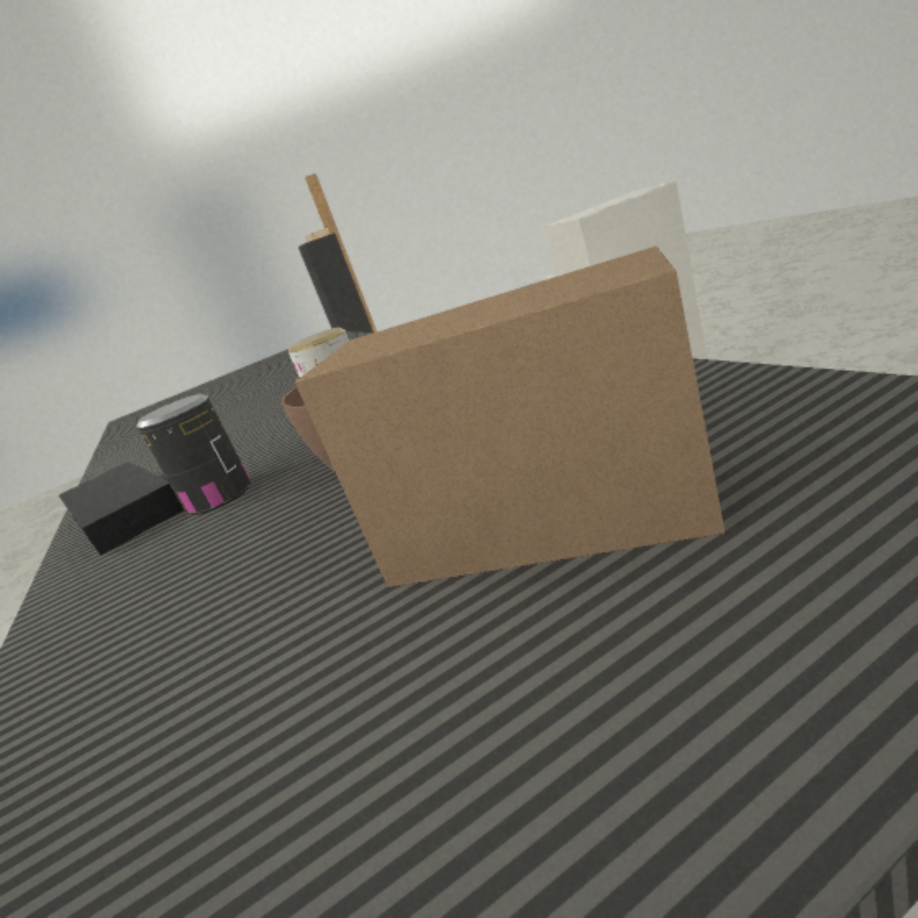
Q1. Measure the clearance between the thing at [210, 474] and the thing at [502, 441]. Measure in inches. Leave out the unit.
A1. 10.8

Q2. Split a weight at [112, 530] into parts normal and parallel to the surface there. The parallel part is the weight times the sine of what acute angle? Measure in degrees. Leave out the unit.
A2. 90

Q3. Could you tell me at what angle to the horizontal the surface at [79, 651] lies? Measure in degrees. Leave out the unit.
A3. 0

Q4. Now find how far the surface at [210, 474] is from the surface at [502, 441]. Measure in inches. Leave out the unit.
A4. 16.0

